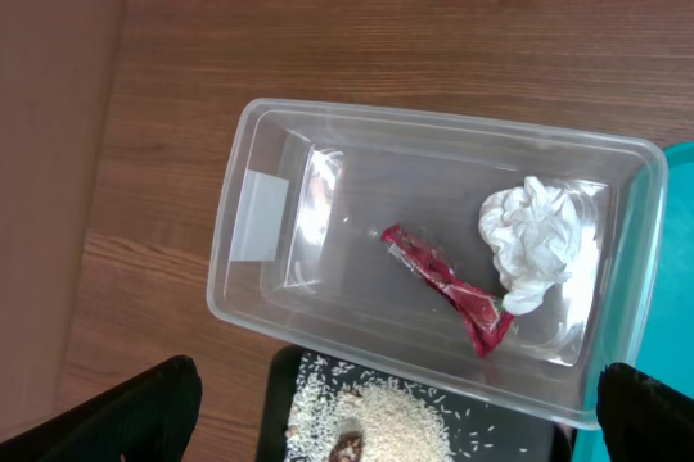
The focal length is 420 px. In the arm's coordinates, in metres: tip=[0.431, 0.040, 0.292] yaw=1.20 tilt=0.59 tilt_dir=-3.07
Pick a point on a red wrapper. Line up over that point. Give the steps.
Red wrapper: at (486, 320)
Where the gripper would land: (487, 294)
Gap right in the image ≈ 0.000 m
Gap up in the image ≈ -0.022 m
Image right, in the arm's axes = (cos(yaw), sin(yaw)) = (cos(1.20), sin(1.20)) = (0.362, 0.932)
Image up, in the arm's axes = (-sin(yaw), cos(yaw)) = (-0.932, 0.362)
Move = gap right × image right + gap up × image up = 0.000 × (0.362, 0.932) + (-0.022) × (-0.932, 0.362) = (0.021, -0.008) m
Goal = tip + move = (0.431, 0.040) + (0.021, -0.008) = (0.452, 0.032) m
Distance to move = √(0.021² + (-0.008)²) = 0.022 m
Lined up to begin with (within 0.02 m)? 0.022 ≥ 0.02, so no
